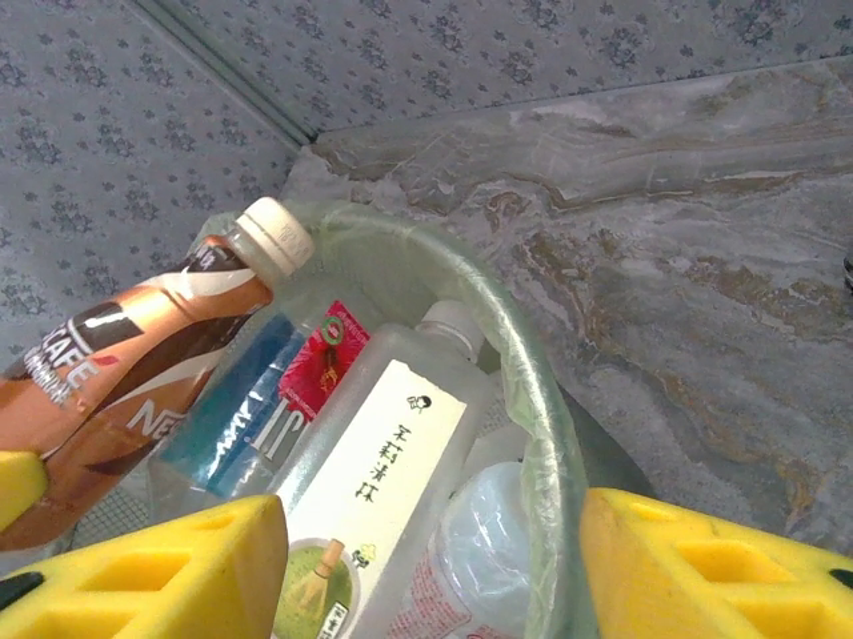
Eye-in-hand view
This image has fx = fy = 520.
On the horizontal axis of the image, the orange bottle is positioned relative to the gripper on the left.
Carrying the orange bottle to the white label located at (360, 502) means a horizontal move to the right in the frame.
The answer for where the white label is vertically in the image relative to the orange bottle is down.
